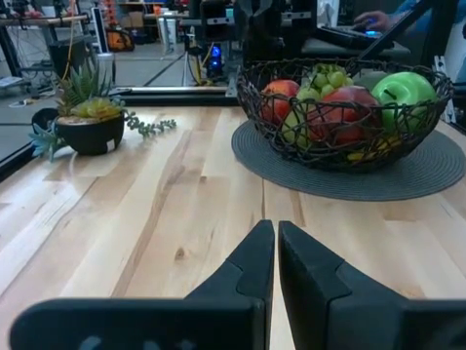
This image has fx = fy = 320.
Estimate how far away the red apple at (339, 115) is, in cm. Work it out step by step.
Actual size ~ 7.6 cm
Opposite edges: (310, 115), (373, 115)
Size in pixels = 373 - 310 = 63 px
Depth = focal length * actual size / size in pixels = 320 * 7.6 / 63 = 38.6 cm
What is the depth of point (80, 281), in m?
0.30
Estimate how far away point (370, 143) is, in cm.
41.5
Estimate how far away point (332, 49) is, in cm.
107.9
